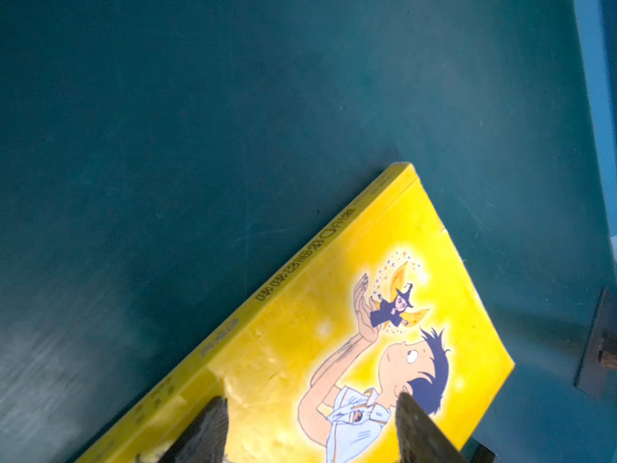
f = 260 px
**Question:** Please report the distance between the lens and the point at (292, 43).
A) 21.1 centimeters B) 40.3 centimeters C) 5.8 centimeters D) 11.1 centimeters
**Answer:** D

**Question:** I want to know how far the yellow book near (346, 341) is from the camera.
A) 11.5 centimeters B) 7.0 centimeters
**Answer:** A

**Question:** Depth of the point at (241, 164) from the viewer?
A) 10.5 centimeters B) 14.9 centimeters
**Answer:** A

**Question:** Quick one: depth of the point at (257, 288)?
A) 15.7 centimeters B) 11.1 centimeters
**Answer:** B

